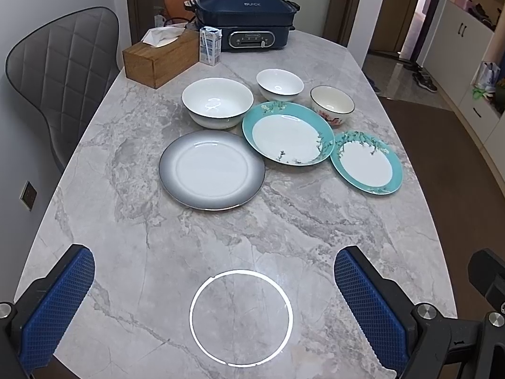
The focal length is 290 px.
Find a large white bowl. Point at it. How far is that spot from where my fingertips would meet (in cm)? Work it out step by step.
Where the fingertips would meet: pixel (216, 245), depth ≈ 13.1 cm
Large white bowl: pixel (216, 102), depth ≈ 71.3 cm
Forward = object depth - fingertip depth = 71.3 - 13.1 = 58.2 cm
Right of the fingertips ≈ 0.0 cm
Down from the fingertips ≈ -20.2 cm
Total distance = √(forward² + right² + down²) = √(58.2² + 0.0² + (-20.2)²) = 61.6 cm
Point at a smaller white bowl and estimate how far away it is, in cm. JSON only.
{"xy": [279, 85], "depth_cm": 72.7}
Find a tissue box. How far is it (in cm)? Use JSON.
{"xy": [150, 66], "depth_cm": 69.6}
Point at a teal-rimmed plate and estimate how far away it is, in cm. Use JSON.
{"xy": [284, 132], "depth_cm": 65.7}
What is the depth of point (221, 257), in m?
0.454
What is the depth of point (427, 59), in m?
2.470
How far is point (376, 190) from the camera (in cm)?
54.9
